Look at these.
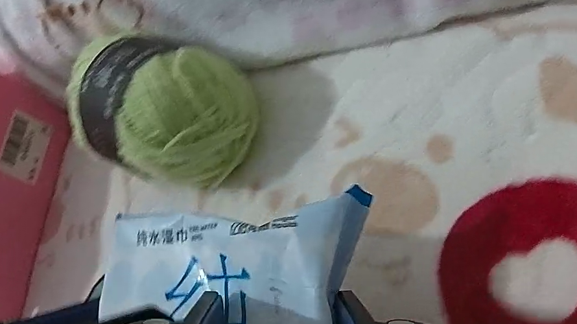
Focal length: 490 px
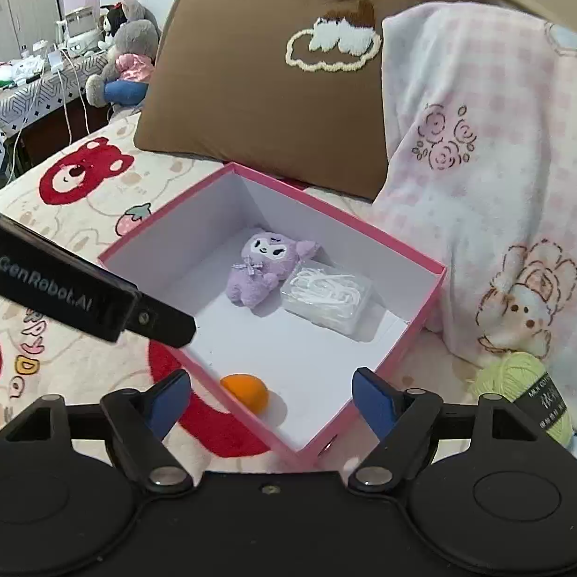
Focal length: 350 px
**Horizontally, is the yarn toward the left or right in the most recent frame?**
Right.

